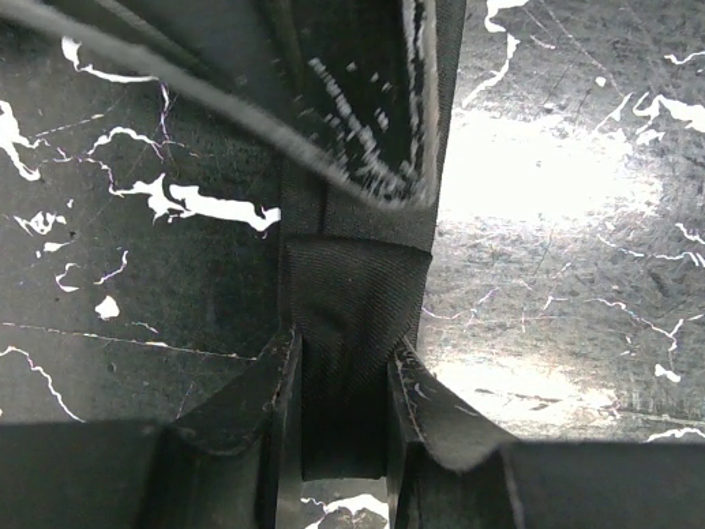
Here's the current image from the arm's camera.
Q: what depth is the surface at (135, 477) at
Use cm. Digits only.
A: 3.7
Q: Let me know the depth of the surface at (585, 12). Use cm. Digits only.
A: 14.2
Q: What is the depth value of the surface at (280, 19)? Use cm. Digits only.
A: 8.2
